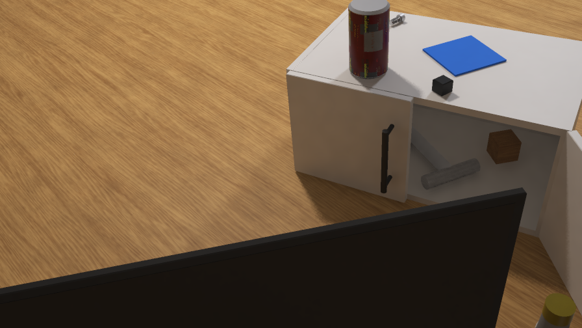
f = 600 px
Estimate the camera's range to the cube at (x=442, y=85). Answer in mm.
about 933 millimetres

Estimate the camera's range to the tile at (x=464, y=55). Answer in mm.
about 1032 millimetres

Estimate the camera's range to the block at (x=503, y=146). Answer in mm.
about 1105 millimetres

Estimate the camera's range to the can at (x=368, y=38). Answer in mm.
about 951 millimetres

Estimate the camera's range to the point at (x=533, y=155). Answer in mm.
about 1141 millimetres

